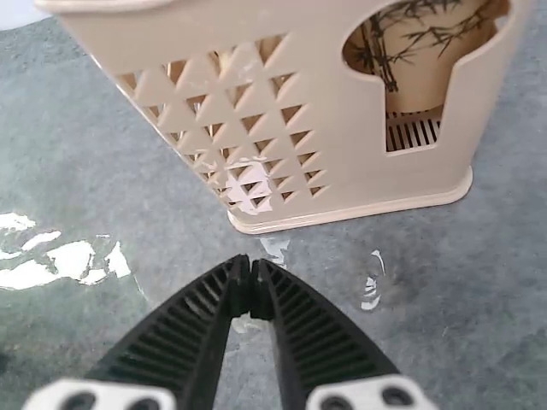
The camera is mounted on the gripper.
What's the depth of the beige perforated plastic basket @ (342, 171) in this frame? Use a full sentence.
=> The z-distance from the camera to the beige perforated plastic basket @ (342, 171) is 7.1 inches.
the depth at the surface at (39, 207)? Use a full sentence.
=> The camera sees the surface at (39, 207) at a depth of 11.4 inches.
Can you estimate how far the surface at (424, 181) is from the surface at (119, 287)? Reply in plain English.
=> Straight-line distance, the surface at (119, 287) to the surface at (424, 181): 7.5 inches.
whether the surface at (79, 281) is farther from the viewer than the surface at (424, 181)
=> yes
what is distance of the surface at (210, 25) to the camera
Use a full sentence.
=> The camera is separated from the surface at (210, 25) by 4.3 inches.
the depth at the surface at (252, 212)? Tell me briefly.
=> The scene depth at the surface at (252, 212) is 8.5 inches.
Need depth of the surface at (119, 287) from the camera. Use a full sentence.
=> The photo places the surface at (119, 287) at a depth of 9.6 inches.
